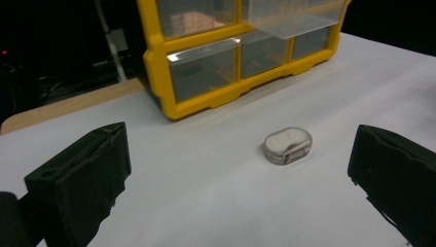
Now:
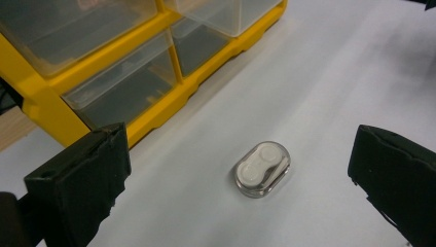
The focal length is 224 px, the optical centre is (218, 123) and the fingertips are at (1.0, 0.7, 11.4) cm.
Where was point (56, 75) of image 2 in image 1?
[168, 40]
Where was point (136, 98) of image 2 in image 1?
[201, 85]
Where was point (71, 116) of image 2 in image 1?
[166, 69]
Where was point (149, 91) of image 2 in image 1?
[212, 82]
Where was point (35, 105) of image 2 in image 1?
[152, 52]
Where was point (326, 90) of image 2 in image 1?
[358, 110]
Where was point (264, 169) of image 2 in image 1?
[289, 144]
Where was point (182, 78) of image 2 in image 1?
[239, 79]
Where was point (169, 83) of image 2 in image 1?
[228, 80]
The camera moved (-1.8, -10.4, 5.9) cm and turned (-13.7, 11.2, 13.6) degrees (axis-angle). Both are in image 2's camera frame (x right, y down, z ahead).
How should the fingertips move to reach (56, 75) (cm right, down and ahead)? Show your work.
Same point in image 1: (168, 40)
Lens distortion: small
Without the rotation = (168, 40) rotated by (13.7, -11.2, -13.6) degrees = (79, -14)
Disparity in y = -14 - 75 = -89 px
Pixels from centre = -14 - 123 = -137 px
Depth = (focal length * move down - pixels from centre * move ahead) / disparity = (224 * (-10.4) - (-137) * 5.9) / (-89) = (-2329.6 - (-808.3)) / (-89) = -1521.3 / (-89) = 17.1 cm
Right of the camera = (x - centre x) * depth / focal length = (56 - 218) * 17.1 / 224 = -12.4 cm
Down from the camera = (y - centre y) * depth / focal length = (75 - 123) * 17.1 / 224 = -3.7 cm
Offset = (right, down, depth) - fingertips = (-12.4, -3.7, 17.1) - (1.0, 0.7, 11.4) = (-13.4, -4.4, 5.7) cm
Would the fingertips close on that exact spot? no
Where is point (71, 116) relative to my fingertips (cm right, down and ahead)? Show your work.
Same point in image 1: (166, 69)
Lens distortion: small
Without the rotation = (166, 69) rotated by (13.7, -11.2, -13.6) degrees = (89, 24)
Disparity in y = 24 - 116 = -92 px
Pixels from centre = 24 - 123 = -99 px
Depth = (focal length * move down - pixels from centre * move ahead) / disparity = (224 * (-10.4) - (-99) * 5.9) / (-92) = (-2329.6 - (-584.1)) / (-92) = -1745.5 / (-92) = 19.0 cm
Right of the camera = (x - centre x) * depth / focal length = (71 - 218) * 19.0 / 224 = -12.5 cm
Down from the camera = (y - centre y) * depth / focal length = (116 - 123) * 19.0 / 224 = -0.6 cm
Offset = (right, down, depth) - fingertips = (-12.5, -0.6, 19.0) - (1.0, 0.7, 11.4) = (-13.5, -1.3, 7.6) cm
Would the fingertips close on that exact spot? no
